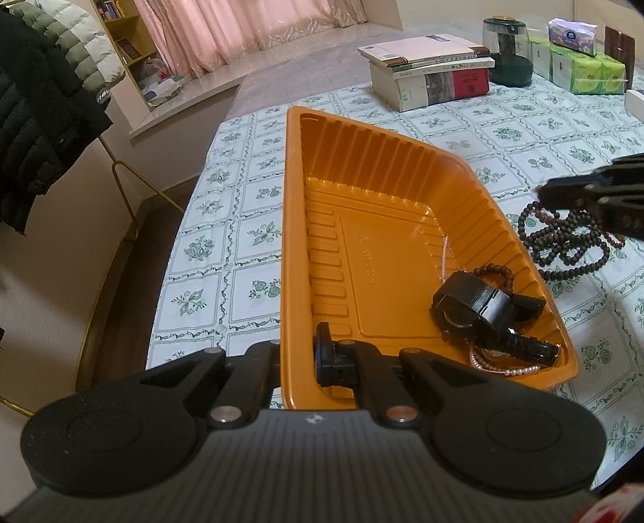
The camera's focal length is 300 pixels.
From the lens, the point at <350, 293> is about 8.4 inches away.
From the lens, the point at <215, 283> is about 13.4 inches away.
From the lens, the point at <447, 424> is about 2.0 inches away.
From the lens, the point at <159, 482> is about 1.3 inches away.
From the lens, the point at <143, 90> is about 56.3 inches away.
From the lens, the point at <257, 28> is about 60.5 inches away.
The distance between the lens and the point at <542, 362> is 5.8 inches.
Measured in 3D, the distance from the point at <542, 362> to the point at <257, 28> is 84.8 inches.
